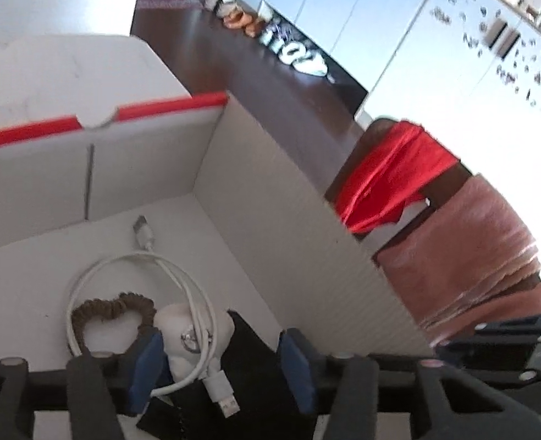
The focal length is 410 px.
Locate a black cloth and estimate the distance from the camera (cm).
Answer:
(250, 379), 24.6 cm

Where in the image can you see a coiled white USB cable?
(182, 282)

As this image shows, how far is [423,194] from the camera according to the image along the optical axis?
0.554 meters

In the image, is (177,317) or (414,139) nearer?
(177,317)

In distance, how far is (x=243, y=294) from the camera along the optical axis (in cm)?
30.9

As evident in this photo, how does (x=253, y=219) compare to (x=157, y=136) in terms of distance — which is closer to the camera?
(x=157, y=136)

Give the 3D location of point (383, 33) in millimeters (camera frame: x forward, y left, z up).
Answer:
(1788, -561, 895)

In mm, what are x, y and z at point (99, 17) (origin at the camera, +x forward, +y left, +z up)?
(1093, 514, 642)

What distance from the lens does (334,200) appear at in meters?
0.633

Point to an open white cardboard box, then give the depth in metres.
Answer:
(147,164), 0.288 metres

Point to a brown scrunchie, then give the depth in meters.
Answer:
(113, 313), 0.251 meters

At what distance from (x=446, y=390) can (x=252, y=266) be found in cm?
23.4

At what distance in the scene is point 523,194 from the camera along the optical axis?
147.7 centimetres

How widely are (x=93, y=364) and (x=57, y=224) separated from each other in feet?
0.725

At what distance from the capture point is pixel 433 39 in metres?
1.596

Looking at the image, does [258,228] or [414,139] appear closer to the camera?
[258,228]

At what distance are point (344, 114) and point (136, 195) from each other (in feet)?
6.321

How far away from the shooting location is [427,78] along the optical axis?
5.534ft

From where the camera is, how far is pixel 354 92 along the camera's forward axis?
6.814 ft

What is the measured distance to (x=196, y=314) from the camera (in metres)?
0.251

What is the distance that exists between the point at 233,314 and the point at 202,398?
7.5 cm
